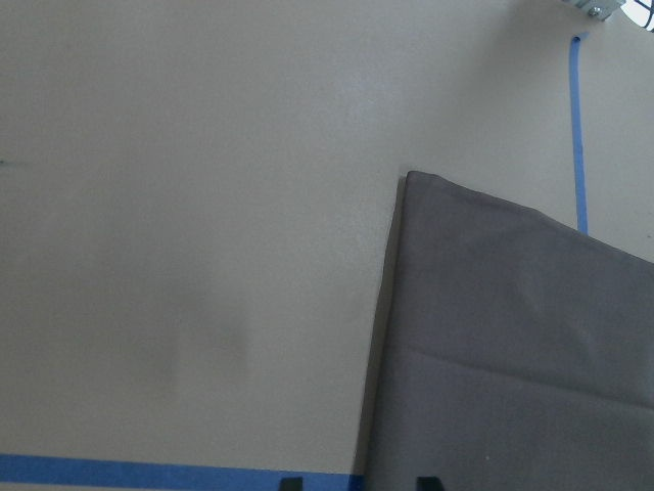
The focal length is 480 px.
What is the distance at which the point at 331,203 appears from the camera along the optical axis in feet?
0.881

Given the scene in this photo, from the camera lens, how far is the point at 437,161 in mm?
308

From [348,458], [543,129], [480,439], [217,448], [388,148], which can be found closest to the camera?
[217,448]

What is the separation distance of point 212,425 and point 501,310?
7.28 inches

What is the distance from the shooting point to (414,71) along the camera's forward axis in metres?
0.318

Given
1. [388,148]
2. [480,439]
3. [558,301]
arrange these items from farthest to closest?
[558,301] > [388,148] > [480,439]

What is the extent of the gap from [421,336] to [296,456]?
94 mm

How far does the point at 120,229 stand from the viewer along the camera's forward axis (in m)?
0.221

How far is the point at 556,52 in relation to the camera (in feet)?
1.260

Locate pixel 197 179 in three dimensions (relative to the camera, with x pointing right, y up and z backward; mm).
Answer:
(-66, 35, -241)

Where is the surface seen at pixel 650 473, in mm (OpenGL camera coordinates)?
(216, -150, -315)

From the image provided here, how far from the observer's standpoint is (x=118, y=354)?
20.8cm

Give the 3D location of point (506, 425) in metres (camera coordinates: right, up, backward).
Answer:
(0.105, -0.103, -0.278)

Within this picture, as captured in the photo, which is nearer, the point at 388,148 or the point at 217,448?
the point at 217,448

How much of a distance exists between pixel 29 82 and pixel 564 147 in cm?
34.8

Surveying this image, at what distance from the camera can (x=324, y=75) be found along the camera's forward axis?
28.8 centimetres

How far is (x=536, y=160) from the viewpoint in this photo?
345 mm

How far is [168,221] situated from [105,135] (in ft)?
0.166

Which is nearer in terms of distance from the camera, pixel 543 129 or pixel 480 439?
pixel 480 439

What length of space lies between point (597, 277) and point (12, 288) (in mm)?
354

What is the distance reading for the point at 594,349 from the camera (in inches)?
12.65

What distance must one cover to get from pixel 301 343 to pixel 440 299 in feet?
0.296

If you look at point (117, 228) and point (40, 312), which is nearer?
point (40, 312)
